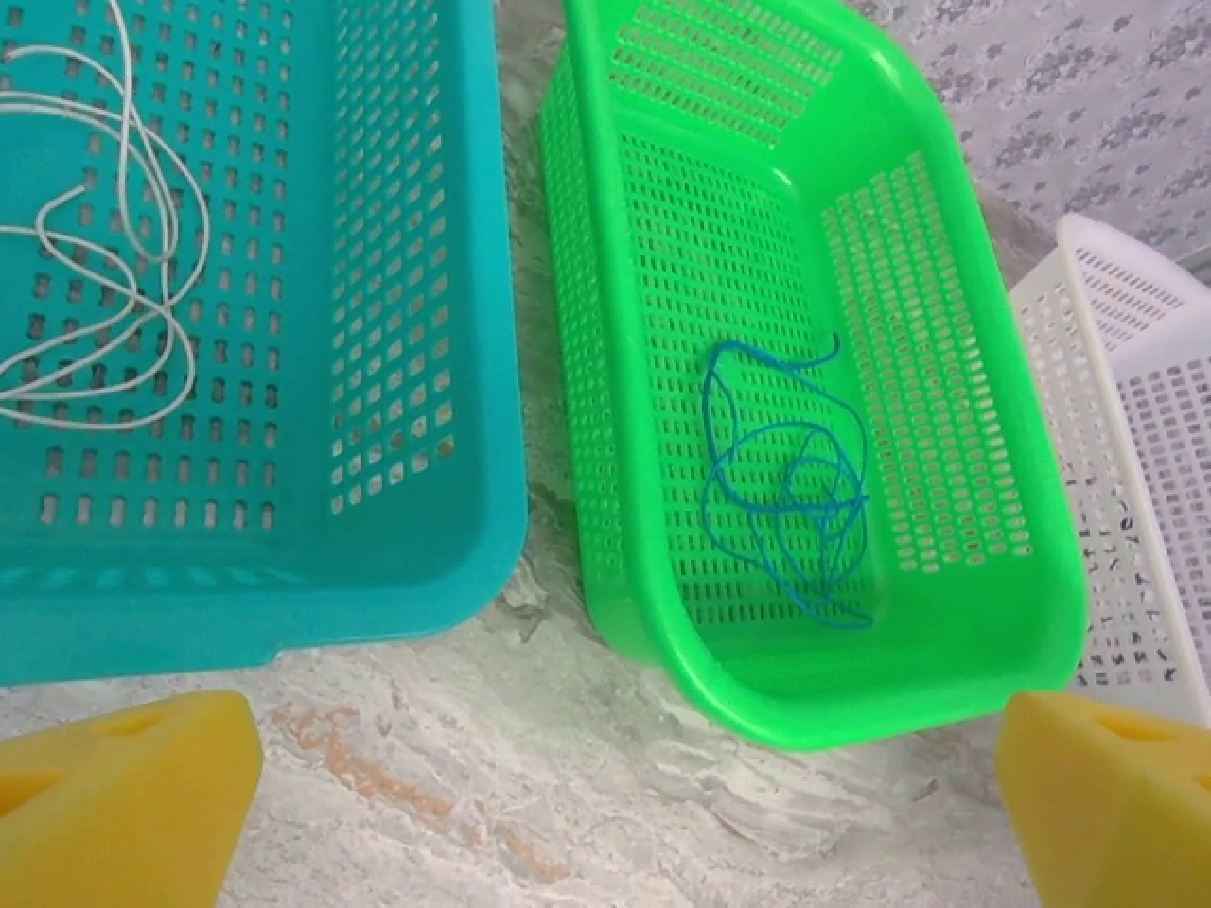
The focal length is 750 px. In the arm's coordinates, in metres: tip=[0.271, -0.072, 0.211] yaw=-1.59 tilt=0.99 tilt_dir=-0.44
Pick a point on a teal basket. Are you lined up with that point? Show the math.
Teal basket: pixel (330, 496)
Going straight down, the gripper lands at: (312, 761)
Offset right in the picture ~ -0.011 m, ignoring height (the point only appears right of the landing spot because of the viewpoint)
Offset up in the picture ~ 0.087 m
Picture right, in the arm's axes = (cos(yaw), sin(yaw)) = (cos(-1.59), sin(-1.59)) = (-0.019, -1.000)
Picture up, in the arm's axes = (-sin(yaw), cos(yaw)) = (1.000, -0.019)
Move = offset right * picture right + offset up * picture up = -0.011 * (-0.019, -1.000) + 0.087 * (1.000, -0.019) = (0.087, 0.009) m
Target = tip + move = (0.271, -0.072) + (0.087, 0.009) = (0.358, -0.063) m
Distance to move = sqrt(0.087**2 + 0.009**2) = 0.087 m
Lined up (within 0.02 m)? 0.087 >= 0.02, so no
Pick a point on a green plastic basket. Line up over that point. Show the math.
Green plastic basket: pixel (759, 184)
Going straight down, the gripper lands at: (312, 761)
Offset right in the picture ~ 0.215 m
Offset up in the picture ~ 0.348 m
Picture right, in the arm's axes = (cos(yaw), sin(yaw)) = (cos(-1.59), sin(-1.59)) = (-0.019, -1.000)
Picture up, in the arm's axes = (-sin(yaw), cos(yaw)) = (1.000, -0.019)
Move = offset right * picture right + offset up * picture up = 0.215 * (-0.019, -1.000) + 0.348 * (1.000, -0.019) = (0.344, -0.222) m
Target = tip + move = (0.271, -0.072) + (0.344, -0.222) = (0.615, -0.294) m
Distance to move = sqrt(0.344**2 + (-0.222)**2) = 0.409 m
Lined up already (within 0.02 m)? 0.409 >= 0.02, so no
